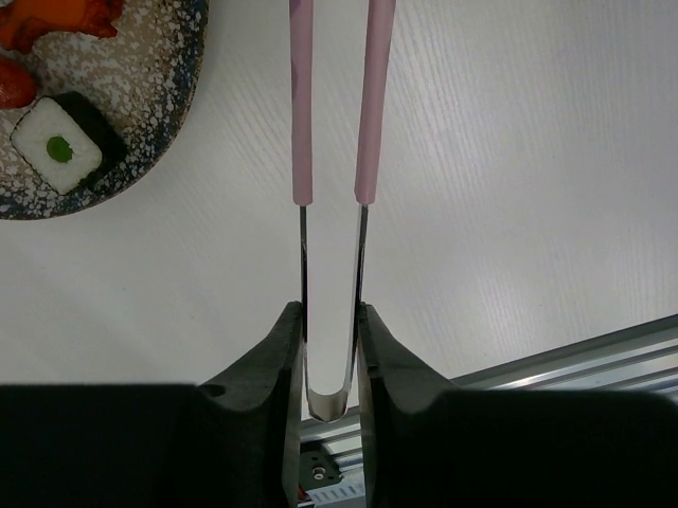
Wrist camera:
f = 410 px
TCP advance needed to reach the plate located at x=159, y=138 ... 11.5 cm
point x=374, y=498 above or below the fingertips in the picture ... below
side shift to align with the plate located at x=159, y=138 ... 9.9 cm left
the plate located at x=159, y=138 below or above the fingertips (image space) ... above
